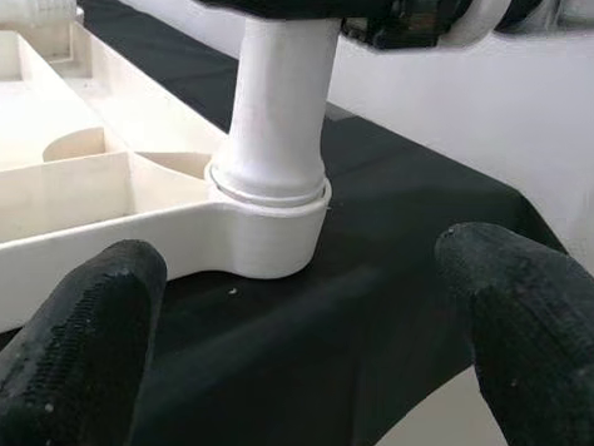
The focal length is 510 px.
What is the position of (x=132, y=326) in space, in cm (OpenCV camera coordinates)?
(-2.6, 1.6, 8.0)

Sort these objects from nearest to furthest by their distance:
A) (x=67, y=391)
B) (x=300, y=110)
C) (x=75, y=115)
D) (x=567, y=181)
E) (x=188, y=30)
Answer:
(x=67, y=391), (x=300, y=110), (x=75, y=115), (x=567, y=181), (x=188, y=30)

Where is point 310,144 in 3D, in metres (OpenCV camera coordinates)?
(0.006, -0.034, 0.220)

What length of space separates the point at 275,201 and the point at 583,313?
0.162 m

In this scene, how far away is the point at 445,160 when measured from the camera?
1.363 feet

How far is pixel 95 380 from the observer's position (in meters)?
0.066

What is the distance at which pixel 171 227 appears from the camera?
20.7 cm

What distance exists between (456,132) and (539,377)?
0.391m

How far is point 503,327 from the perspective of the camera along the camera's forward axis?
3.00 inches

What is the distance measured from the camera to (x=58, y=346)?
6.4 centimetres

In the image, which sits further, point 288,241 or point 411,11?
point 288,241

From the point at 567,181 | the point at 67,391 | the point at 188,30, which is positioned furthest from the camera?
the point at 188,30

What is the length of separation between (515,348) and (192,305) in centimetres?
16.8

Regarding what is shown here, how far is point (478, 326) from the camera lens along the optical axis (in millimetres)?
83

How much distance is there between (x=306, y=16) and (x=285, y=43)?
2.1cm

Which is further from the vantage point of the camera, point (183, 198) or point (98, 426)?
point (183, 198)

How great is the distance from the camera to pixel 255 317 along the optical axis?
8.77 inches

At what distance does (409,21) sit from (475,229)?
4.44 inches

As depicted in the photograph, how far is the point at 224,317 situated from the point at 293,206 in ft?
0.184

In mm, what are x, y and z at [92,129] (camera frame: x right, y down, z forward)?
(-102, -46, 249)

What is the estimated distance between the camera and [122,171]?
0.234 metres

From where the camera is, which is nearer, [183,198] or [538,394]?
[538,394]

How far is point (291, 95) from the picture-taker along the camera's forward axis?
0.204 meters
